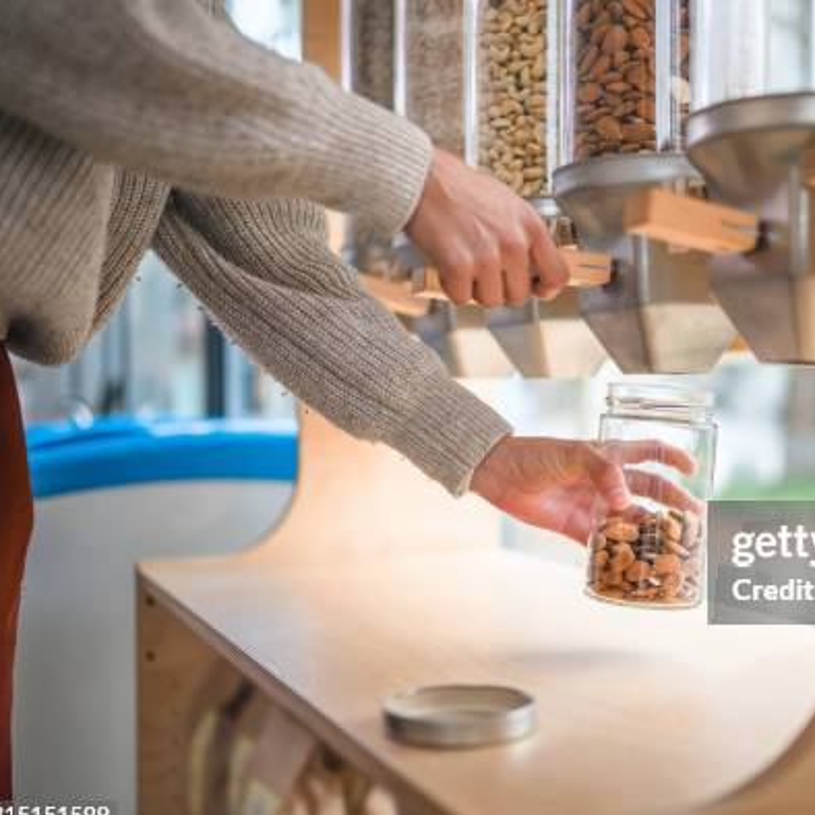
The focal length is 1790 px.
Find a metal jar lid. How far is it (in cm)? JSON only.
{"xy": [458, 714], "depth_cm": 105.4}
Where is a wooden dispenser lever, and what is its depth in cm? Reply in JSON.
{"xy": [574, 259], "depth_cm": 115.1}
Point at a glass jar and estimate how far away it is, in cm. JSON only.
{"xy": [656, 526], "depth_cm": 121.5}
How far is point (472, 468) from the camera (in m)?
1.247
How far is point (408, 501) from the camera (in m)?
1.718
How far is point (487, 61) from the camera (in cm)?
137.5
